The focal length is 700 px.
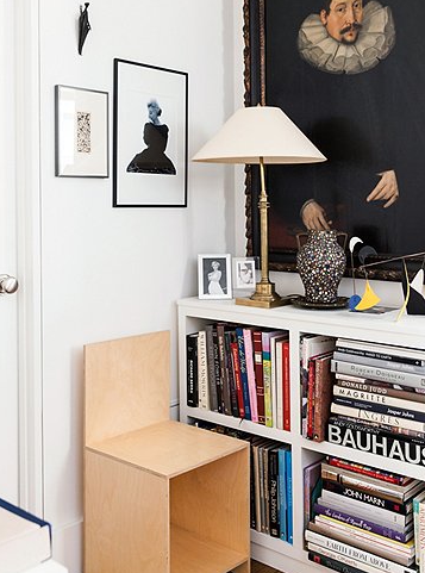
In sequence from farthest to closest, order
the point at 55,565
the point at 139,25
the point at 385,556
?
1. the point at 139,25
2. the point at 385,556
3. the point at 55,565

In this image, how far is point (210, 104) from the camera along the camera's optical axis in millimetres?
2680

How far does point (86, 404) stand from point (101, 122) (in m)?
0.92

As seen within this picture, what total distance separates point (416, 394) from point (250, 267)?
87 centimetres

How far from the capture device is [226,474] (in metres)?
2.33

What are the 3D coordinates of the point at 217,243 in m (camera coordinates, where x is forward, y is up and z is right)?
(2.77, 0.17, 0.02)

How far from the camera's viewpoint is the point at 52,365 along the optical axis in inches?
88.2

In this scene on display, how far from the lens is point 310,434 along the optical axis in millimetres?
2166

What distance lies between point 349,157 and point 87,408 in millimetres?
1201

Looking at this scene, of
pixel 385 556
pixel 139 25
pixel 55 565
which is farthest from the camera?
pixel 139 25

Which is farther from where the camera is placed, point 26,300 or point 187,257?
point 187,257

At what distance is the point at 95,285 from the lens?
2338 mm

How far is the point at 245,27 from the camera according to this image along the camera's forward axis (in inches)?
104

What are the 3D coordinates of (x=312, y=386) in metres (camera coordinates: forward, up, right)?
(2.14, -0.30, 0.30)

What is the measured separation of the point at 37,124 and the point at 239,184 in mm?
912

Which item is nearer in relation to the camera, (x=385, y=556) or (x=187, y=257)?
(x=385, y=556)

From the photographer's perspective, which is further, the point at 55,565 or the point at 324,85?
the point at 324,85

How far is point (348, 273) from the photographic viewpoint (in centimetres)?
242

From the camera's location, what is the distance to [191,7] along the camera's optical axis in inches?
101

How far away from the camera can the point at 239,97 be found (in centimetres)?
274

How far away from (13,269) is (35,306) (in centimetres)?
13

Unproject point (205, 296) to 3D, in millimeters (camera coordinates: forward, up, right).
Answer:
(2567, -33, -25)

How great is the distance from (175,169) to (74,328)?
693mm
